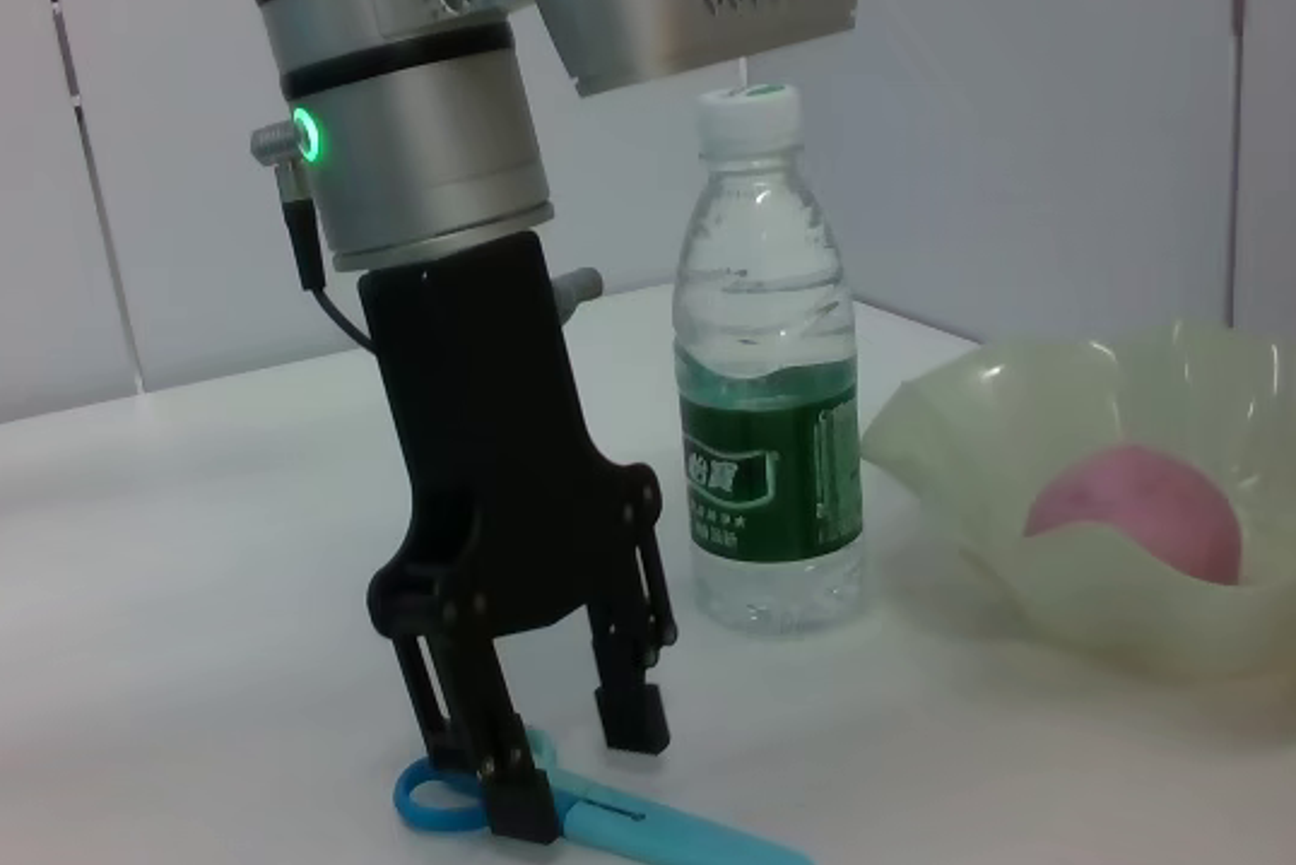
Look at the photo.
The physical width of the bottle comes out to 5.6 centimeters.
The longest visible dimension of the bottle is 17.5 centimeters.
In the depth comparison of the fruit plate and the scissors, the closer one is the scissors.
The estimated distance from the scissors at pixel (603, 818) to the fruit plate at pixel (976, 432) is 23.1 centimeters.
